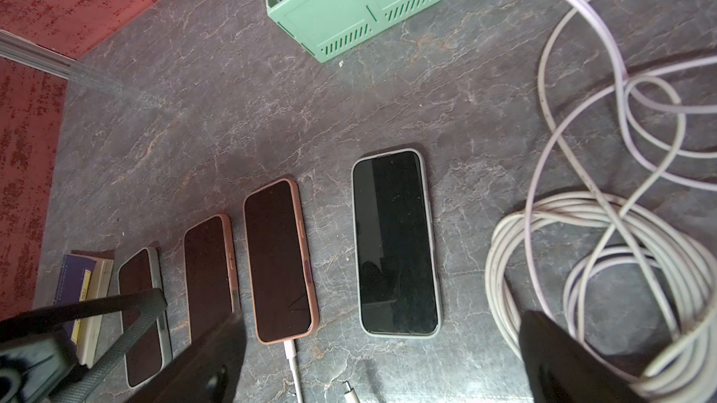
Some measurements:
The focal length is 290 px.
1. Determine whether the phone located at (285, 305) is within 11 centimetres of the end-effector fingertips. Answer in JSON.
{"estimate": false}
